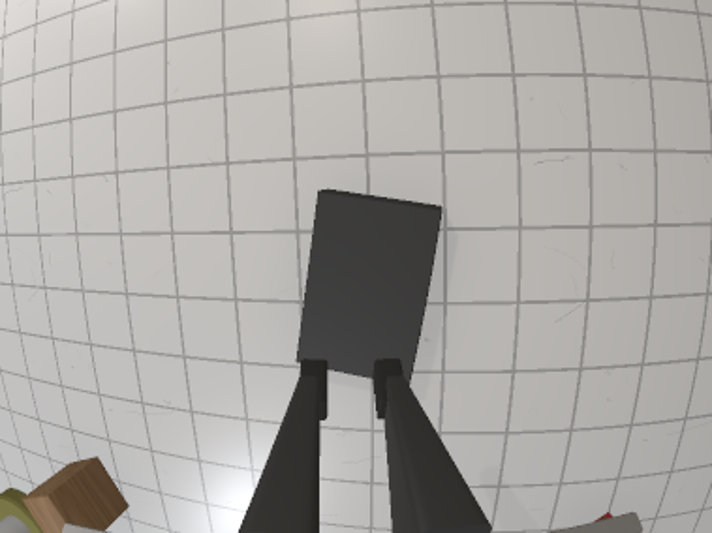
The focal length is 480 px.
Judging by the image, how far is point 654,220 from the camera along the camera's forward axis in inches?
9.45

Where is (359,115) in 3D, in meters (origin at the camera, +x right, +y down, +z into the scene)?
(0.003, -0.083, 0.257)

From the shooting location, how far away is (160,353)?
308 millimetres

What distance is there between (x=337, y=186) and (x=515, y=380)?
0.155 metres

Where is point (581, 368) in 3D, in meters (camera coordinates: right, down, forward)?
(0.135, 0.063, 0.263)

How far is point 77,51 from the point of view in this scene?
277 mm

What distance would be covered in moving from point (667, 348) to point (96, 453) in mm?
428

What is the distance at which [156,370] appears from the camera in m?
0.311

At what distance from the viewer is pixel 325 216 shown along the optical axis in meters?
0.244

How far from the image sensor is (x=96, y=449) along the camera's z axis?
1.115 ft

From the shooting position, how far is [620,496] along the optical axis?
274 millimetres

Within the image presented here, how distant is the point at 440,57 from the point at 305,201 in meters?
0.112

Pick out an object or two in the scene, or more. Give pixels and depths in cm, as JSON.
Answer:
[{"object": "box", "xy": [367, 280], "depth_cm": 24.7}, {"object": "block", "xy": [76, 500], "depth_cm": 29.8}]

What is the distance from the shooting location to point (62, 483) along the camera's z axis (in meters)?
0.295
